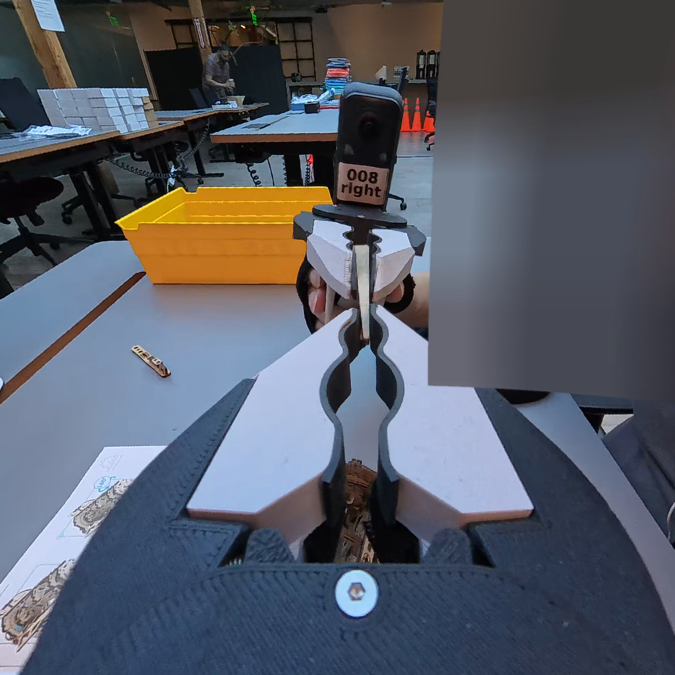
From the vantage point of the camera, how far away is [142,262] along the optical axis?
581mm

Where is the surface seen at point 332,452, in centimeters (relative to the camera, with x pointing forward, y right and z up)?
(7.5, -0.1, -2.4)

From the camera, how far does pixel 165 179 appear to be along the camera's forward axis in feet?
12.381

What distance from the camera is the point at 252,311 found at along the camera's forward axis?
522mm

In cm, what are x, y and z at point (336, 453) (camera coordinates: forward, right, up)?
(7.5, 0.0, -2.4)

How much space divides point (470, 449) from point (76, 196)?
5.064 m

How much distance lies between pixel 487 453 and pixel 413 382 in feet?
0.088

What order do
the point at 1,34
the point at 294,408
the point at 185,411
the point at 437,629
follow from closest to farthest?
the point at 437,629, the point at 294,408, the point at 185,411, the point at 1,34

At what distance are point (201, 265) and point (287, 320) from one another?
181 mm

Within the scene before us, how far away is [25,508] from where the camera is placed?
0.961ft

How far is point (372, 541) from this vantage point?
8.15 inches

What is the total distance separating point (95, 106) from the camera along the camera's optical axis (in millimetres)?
2716

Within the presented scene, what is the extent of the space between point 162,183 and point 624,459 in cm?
469.6

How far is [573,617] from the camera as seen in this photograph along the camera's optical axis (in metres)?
0.045

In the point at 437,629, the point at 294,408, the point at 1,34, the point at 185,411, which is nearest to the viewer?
the point at 437,629

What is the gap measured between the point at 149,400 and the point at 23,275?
114.82 inches

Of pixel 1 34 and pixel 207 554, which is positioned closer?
pixel 207 554

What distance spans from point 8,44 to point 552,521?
6.995 m

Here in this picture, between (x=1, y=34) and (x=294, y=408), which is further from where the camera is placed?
(x=1, y=34)

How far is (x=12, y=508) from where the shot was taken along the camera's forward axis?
0.294 m

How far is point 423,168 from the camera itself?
475.7cm

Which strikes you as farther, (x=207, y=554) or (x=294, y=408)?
(x=294, y=408)

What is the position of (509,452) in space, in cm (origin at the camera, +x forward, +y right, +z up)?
(7.2, 3.6, -2.4)
